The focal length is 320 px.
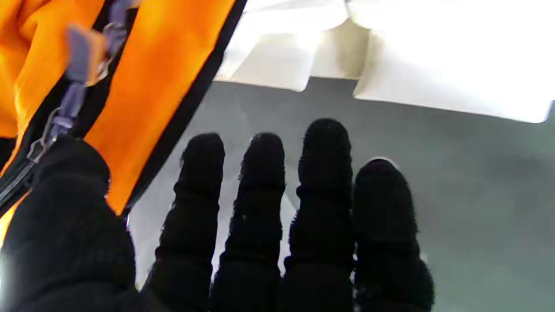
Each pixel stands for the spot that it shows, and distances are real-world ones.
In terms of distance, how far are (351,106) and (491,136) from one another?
0.246 meters

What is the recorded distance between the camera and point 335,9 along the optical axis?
2.376 feet

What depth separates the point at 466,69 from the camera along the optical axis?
1.936 ft

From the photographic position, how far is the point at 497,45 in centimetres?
56.3

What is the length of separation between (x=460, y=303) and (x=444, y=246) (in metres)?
0.088

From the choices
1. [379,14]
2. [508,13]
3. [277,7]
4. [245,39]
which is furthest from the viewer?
[245,39]

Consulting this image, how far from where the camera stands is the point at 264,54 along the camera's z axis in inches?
33.82

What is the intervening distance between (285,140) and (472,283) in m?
0.436

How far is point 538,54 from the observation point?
0.531m

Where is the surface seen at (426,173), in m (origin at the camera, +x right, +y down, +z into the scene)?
(0.261, 0.031, 0.605)

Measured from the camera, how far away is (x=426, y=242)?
0.582 meters

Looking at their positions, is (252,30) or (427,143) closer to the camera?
(427,143)

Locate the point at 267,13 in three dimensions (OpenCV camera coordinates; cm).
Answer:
(-2.7, -36.6, 81.0)

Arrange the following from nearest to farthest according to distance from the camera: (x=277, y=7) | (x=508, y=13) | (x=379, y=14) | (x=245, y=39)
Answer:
(x=508, y=13) < (x=379, y=14) < (x=277, y=7) < (x=245, y=39)

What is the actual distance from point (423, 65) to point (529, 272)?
0.373m

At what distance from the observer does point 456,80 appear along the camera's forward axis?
59.8 cm

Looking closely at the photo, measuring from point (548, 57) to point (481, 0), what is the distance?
138 mm

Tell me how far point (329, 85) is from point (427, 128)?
0.227m

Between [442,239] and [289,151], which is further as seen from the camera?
[289,151]

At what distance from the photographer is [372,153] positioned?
0.660 m

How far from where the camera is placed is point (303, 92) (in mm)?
773

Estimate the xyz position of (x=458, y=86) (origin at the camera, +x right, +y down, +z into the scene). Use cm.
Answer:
(31.2, -12.2, 59.6)

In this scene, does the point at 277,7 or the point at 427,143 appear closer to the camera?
the point at 427,143
